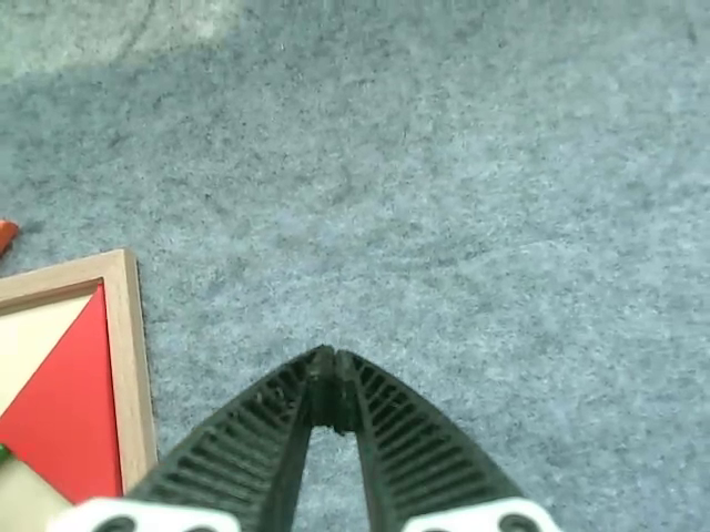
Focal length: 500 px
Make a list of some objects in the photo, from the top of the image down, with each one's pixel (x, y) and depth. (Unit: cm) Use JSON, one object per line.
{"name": "orange block", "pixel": [8, 229], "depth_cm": 21.5}
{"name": "wooden puzzle tray", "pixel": [77, 420], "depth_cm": 18.6}
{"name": "red triangle block", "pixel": [62, 423], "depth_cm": 18.6}

